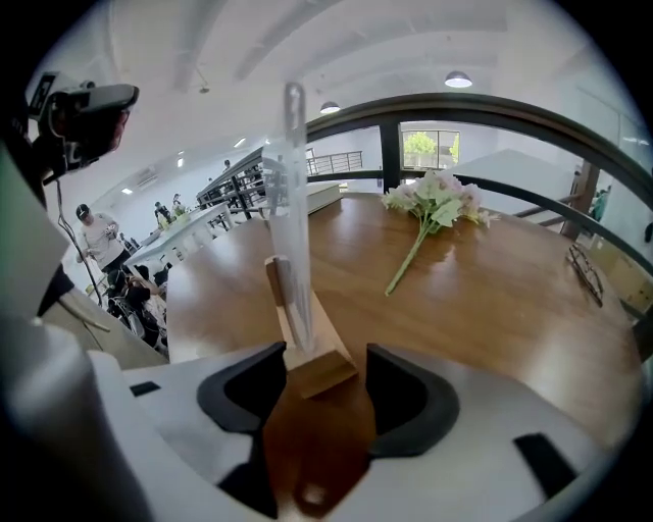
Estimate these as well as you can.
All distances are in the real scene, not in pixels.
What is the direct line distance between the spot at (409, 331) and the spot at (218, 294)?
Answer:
25.3 centimeters
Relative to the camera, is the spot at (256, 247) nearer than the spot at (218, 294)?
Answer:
No
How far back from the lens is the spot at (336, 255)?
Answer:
22.3 centimeters
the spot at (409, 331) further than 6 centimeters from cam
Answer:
Yes
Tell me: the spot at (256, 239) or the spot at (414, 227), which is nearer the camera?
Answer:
The spot at (414, 227)
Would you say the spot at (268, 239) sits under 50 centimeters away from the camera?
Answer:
Yes
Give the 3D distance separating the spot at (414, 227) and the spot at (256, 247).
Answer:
31.0 centimeters
